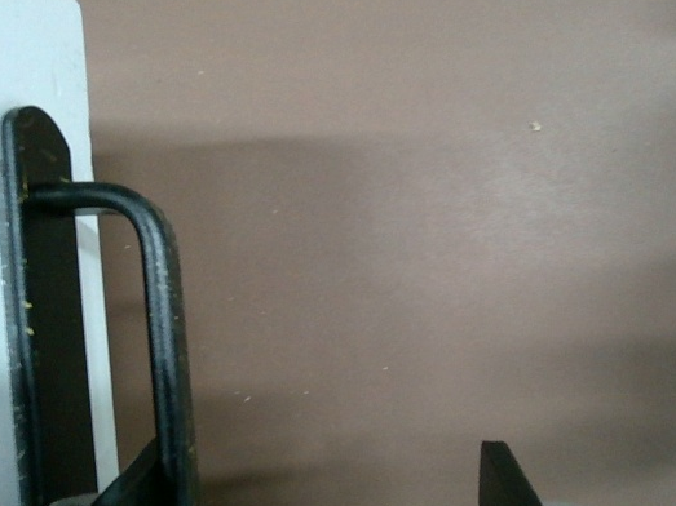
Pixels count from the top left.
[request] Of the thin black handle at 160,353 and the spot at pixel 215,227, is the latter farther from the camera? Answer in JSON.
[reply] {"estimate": true}
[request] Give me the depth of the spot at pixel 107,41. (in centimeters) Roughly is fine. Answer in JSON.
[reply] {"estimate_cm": 29}
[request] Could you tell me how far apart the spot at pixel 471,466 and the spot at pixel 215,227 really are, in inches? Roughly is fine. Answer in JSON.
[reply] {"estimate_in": 8}
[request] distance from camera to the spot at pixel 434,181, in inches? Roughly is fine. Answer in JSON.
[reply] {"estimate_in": 11}
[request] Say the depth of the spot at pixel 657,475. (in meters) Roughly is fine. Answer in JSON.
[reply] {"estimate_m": 0.27}
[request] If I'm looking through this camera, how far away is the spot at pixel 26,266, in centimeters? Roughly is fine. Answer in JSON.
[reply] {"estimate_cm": 14}
